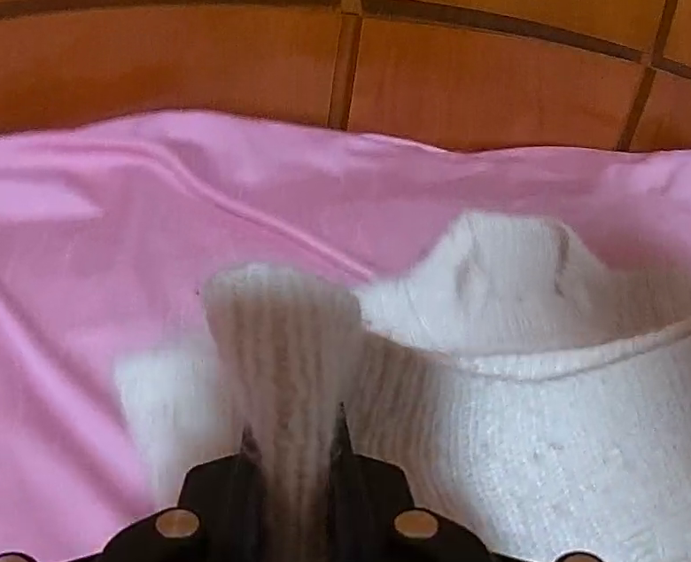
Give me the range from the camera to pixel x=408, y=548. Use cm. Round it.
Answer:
8 cm
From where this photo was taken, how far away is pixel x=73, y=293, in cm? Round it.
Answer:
27 cm
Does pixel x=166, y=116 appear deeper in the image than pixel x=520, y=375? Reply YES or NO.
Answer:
YES
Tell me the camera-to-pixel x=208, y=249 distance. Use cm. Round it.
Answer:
32 cm
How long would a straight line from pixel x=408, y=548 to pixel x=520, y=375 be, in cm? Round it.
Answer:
17 cm
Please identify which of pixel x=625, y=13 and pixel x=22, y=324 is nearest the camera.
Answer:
pixel x=22, y=324
